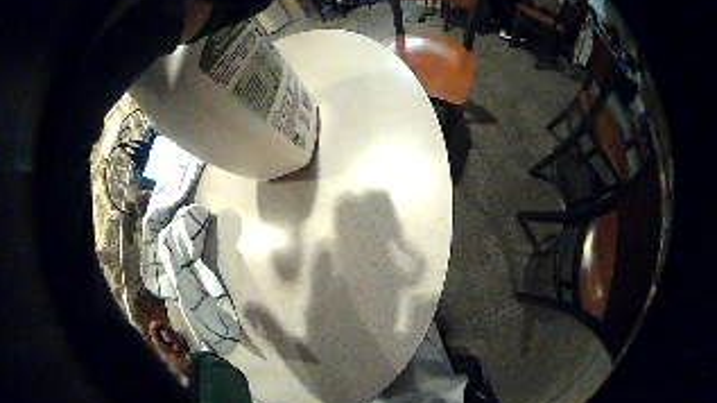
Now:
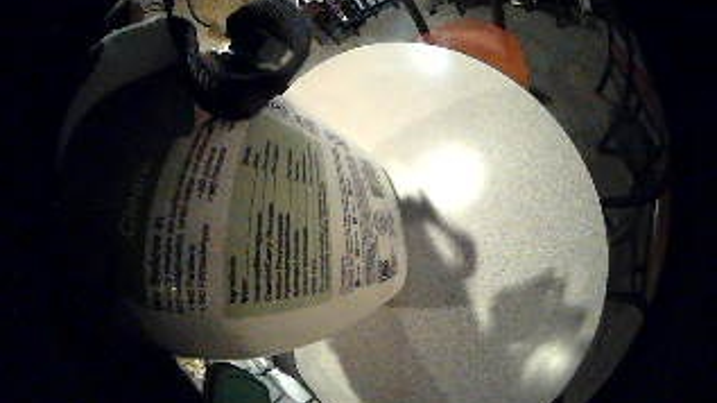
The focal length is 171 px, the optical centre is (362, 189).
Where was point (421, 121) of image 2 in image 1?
[346, 83]
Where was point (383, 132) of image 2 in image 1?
[321, 87]
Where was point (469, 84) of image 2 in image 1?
[382, 68]
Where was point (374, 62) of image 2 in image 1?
[334, 44]
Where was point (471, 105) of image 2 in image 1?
[377, 79]
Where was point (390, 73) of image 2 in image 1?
[340, 53]
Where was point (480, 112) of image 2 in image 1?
[380, 82]
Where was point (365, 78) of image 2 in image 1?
[323, 53]
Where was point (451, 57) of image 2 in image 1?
[380, 51]
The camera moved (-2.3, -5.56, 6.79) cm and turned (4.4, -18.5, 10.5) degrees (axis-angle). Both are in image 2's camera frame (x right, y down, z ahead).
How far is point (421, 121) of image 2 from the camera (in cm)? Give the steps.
Match in image 1: (346, 83)
Lens distortion: too large to triangulate
Estimated depth ≈ 11.0 cm
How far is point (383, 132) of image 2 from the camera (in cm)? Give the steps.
Match in image 1: (321, 87)
Lens distortion: too large to triangulate
Estimated depth ≈ 12.9 cm
